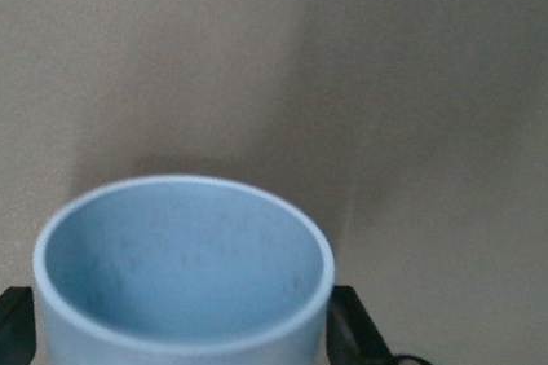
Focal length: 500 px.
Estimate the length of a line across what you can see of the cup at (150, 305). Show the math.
True span ≈ 7.6 cm
Edges: (40, 305), (325, 305)
Span in the image = 325 - 40 = 285 px
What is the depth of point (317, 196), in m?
0.18
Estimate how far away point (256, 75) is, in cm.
18.4
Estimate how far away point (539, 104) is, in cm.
18.6
